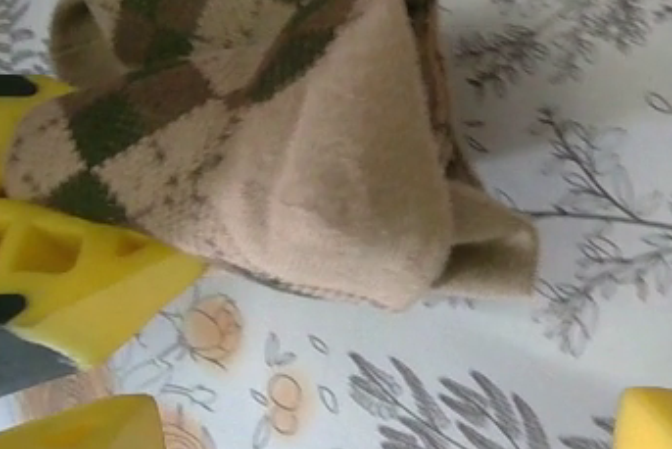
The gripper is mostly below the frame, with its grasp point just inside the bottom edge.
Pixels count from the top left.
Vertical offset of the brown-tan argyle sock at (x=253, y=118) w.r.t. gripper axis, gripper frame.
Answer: up by 2.2cm
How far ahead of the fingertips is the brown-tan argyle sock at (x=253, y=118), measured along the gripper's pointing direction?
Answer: 4.3cm
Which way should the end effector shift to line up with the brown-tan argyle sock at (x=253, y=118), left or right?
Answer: left
